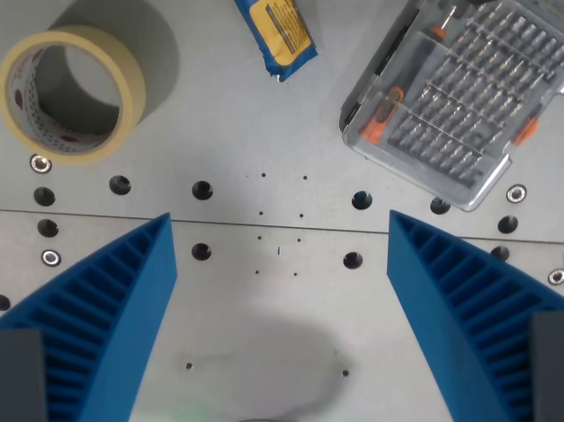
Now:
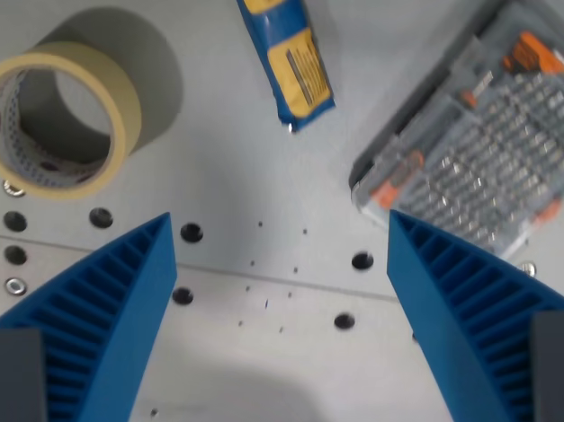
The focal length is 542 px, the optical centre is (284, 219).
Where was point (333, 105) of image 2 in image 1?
[315, 53]
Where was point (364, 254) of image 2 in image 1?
[363, 194]
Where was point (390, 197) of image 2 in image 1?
[378, 133]
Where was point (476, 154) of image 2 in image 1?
[452, 83]
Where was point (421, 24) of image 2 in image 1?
out of view
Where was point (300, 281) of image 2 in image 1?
[307, 226]
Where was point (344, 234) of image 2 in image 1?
[341, 177]
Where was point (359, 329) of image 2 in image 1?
[367, 267]
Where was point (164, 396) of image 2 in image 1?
[195, 349]
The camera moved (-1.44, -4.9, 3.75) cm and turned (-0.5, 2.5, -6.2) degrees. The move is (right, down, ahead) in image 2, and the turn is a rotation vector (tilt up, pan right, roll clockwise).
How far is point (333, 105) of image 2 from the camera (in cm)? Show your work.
Match in image 1: (315, 53)
Lens distortion: small
Without the rotation = (315, 53) rotated by (0.5, -2.5, 6.2) degrees = (309, 51)
Disparity in y = 51 - 105 = -54 px
Pixels from centre = 51 - 219 = -168 px
Depth = (focal length * move down - pixels from centre * move ahead) / disparity = (542 * (-4.9) - (-168) * 3.75) / (-54) = (-2655.8 - (-630)) / (-54) = -2025.8 / (-54) = 37.5 cm
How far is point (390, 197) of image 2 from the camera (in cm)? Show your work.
Match in image 1: (378, 133)
Lens distortion: small
Without the rotation = (378, 133) rotated by (0.5, -2.5, 6.2) degrees = (363, 138)
Disparity in y = 138 - 197 = -59 px
Pixels from centre = 138 - 219 = -81 px
Depth = (focal length * move down - pixels from centre * move ahead) / disparity = (542 * (-4.9) - (-81) * 3.75) / (-59) = (-2655.8 - (-303.75)) / (-59) = -2352.05 / (-59) = 39.9 cm
